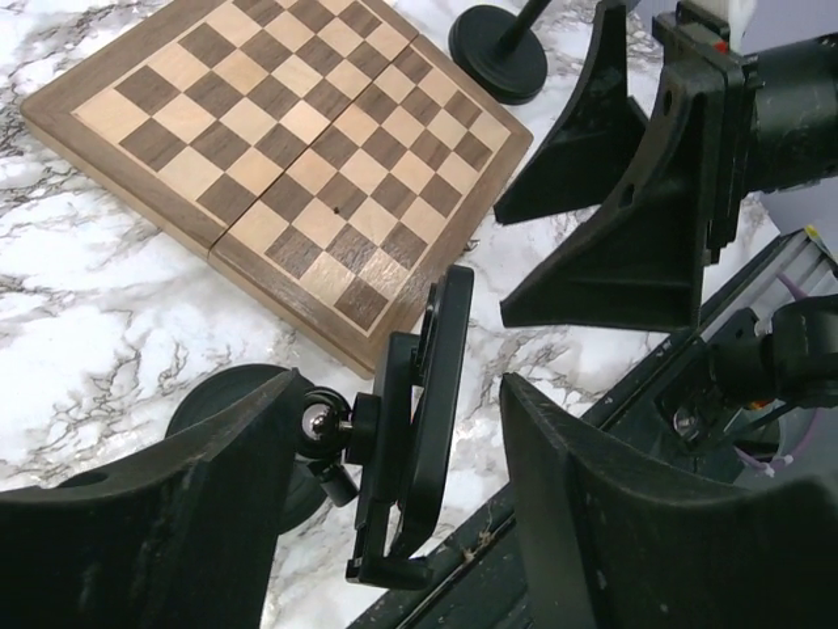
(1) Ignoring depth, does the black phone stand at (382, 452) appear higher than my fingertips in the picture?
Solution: No.
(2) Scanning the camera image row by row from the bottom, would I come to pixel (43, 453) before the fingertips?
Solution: Yes.
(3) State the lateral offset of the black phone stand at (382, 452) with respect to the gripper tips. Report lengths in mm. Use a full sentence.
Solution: Compared with the fingertips, the black phone stand at (382, 452) sits off to the side by 7 mm to the left.
